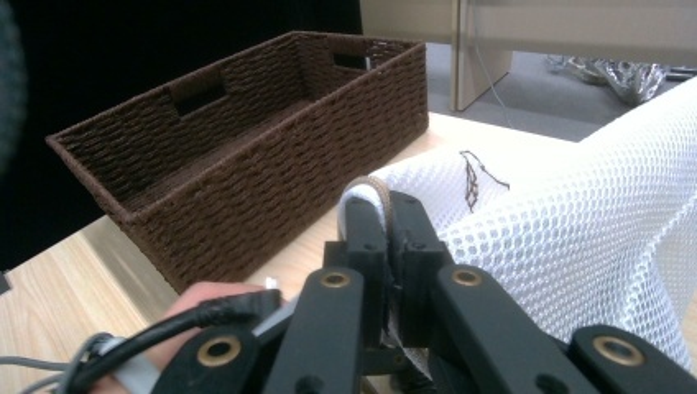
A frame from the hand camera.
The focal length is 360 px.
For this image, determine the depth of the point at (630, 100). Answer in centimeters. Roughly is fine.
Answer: 152 cm
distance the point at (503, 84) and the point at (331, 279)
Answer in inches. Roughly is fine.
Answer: 78 in
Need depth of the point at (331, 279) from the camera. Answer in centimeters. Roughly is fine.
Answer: 7 cm
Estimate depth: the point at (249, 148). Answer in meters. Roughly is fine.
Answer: 0.30 m
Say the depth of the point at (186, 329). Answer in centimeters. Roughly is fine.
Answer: 14 cm
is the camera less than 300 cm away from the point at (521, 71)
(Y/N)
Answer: Y
